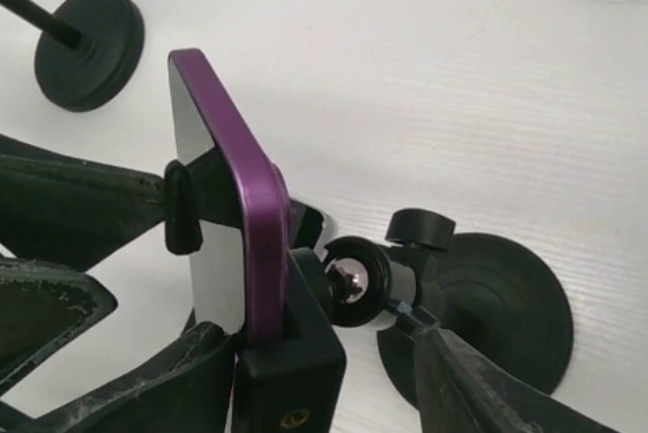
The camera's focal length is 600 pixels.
**Question:** what sideways move puts the gripper in line with the purple case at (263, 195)? No need to be exact. Say it as you would aloud.
**Answer:** left by one centimetre

**Question:** Camera-to-purple case range? No need to be exact. Say it as you would aloud.
**Answer:** eleven centimetres

**Question:** Which way must you shift to be aligned with the purple-edged phone: left or right?
**Answer:** left

